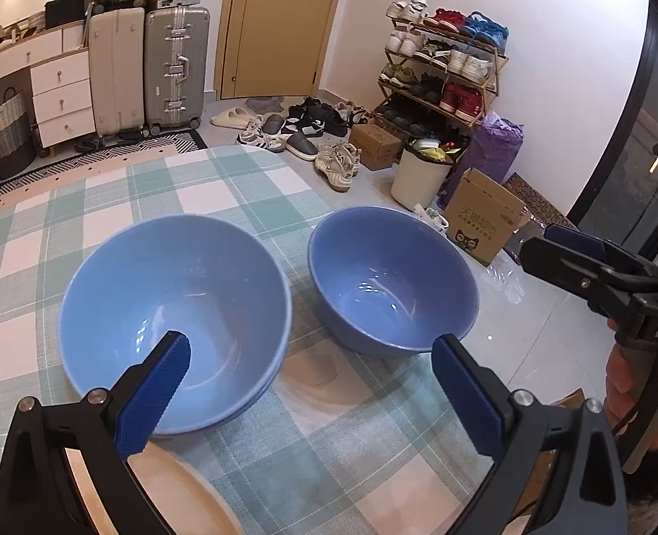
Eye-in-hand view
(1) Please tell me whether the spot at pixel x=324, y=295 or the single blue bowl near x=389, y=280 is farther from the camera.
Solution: The single blue bowl near x=389, y=280
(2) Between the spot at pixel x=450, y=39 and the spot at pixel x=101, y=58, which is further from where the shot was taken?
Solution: The spot at pixel x=450, y=39
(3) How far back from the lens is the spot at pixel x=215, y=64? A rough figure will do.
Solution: 2.02 metres
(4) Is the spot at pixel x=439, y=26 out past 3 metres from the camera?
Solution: No
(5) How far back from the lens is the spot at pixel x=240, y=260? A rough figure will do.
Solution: 0.27 metres
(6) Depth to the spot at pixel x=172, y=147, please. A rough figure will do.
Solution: 1.59 metres
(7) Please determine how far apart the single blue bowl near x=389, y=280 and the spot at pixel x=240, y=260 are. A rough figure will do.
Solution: 0.22 metres
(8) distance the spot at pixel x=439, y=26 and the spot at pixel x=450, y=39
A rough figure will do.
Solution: 0.18 metres
